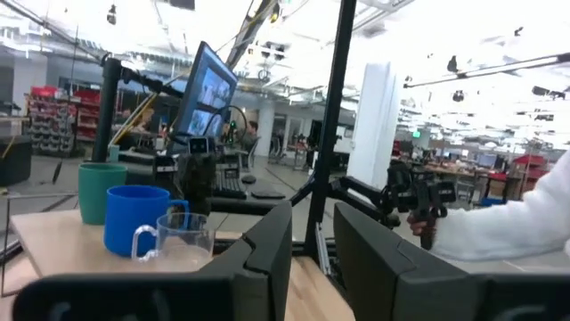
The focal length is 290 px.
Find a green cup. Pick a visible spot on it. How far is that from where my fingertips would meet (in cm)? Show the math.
Where the fingertips would meet: pixel (314, 213), depth ~ 11.0 cm
Green cup: pixel (101, 175), depth ~ 51.7 cm
Forward = object depth - fingertip depth = 51.7 - 11.0 = 40.7 cm
Right of the fingertips ~ -34.5 cm
Down from the fingertips ~ 0.3 cm
Distance = sqrt(forward**2 + right**2 + down**2) = sqrt(40.7**2 + (-34.5)**2 + 0.3**2) = 53.4 cm
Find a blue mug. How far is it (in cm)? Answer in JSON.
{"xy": [139, 203], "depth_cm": 42.3}
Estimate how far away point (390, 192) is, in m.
0.925
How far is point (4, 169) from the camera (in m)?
3.804
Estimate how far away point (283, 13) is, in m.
4.859
